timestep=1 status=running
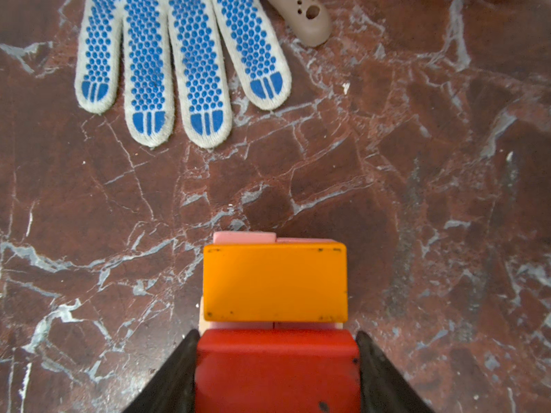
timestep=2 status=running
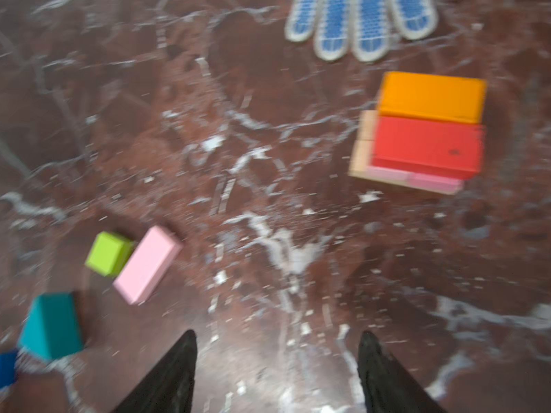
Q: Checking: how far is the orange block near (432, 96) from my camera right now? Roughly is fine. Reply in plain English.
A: From where the picture was taken, the orange block near (432, 96) is about 151 millimeters away.
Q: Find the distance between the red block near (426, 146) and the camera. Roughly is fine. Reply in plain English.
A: From where the picture was taken, the red block near (426, 146) is about 145 millimeters away.
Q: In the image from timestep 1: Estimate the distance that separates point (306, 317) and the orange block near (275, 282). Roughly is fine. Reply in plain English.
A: Straight-line distance, point (306, 317) to the orange block near (275, 282): 18 millimeters.
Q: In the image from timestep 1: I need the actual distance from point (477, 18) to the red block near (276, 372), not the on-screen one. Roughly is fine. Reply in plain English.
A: The direct distance between point (477, 18) and the red block near (276, 372) works out to 211 millimeters.
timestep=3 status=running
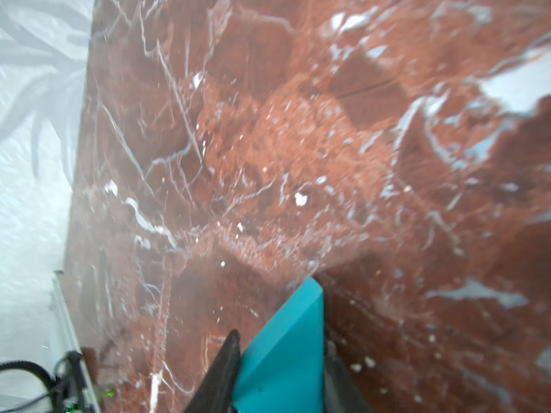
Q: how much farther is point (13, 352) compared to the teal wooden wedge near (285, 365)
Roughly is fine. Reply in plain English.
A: Along the optical axis, point (13, 352) lies beyond the teal wooden wedge near (285, 365) by 411 millimeters.
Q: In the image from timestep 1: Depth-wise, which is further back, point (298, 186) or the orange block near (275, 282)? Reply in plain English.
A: Between the orange block near (275, 282) and point (298, 186), the one that lies farther from the camera is point (298, 186).
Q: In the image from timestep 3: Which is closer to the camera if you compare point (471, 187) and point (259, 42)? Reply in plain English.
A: Looking at point (471, 187) and point (259, 42), what sits nearer the lens is point (471, 187).
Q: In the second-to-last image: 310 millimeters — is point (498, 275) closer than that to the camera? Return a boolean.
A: true
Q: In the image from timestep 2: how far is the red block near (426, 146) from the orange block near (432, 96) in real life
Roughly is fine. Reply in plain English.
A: The distance from the orange block near (432, 96) to the red block near (426, 146) is 33 millimeters.
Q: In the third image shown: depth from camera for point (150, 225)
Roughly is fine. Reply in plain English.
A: The depth of point (150, 225) is 206 millimeters.
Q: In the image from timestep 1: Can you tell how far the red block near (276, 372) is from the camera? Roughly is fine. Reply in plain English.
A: The picture puts the red block near (276, 372) at a depth of 82 millimeters.
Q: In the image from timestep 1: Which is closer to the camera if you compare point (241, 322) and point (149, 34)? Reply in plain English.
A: In the depth comparison of point (241, 322) and point (149, 34), the closer one is point (241, 322).
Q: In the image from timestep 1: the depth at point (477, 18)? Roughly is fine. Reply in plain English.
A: Point (477, 18) has a depth from the camera of 143 millimeters.
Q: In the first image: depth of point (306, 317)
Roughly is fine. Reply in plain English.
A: Point (306, 317) sits 92 millimeters from the camera.
